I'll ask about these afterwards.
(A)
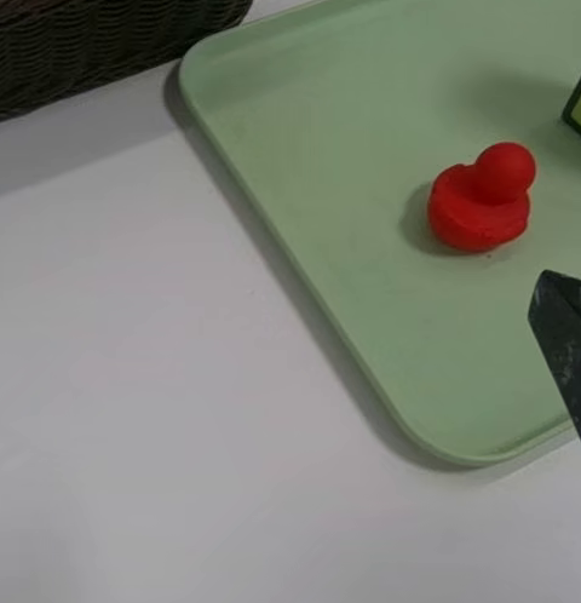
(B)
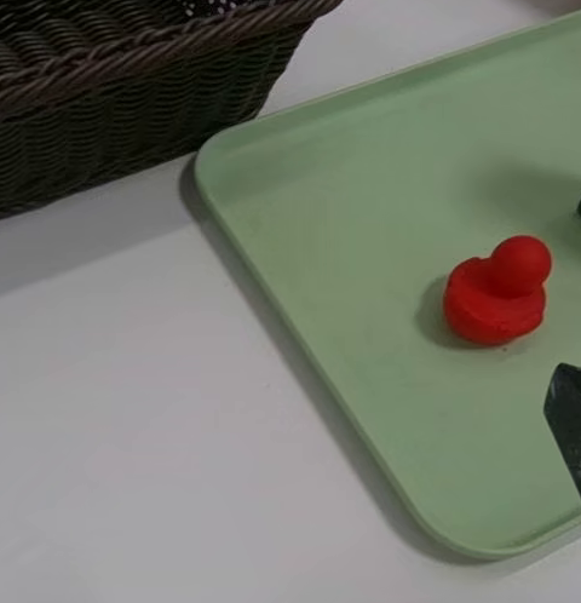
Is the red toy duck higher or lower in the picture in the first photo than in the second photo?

higher

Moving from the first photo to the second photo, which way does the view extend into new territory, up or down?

up

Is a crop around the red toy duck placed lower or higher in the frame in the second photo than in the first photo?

lower

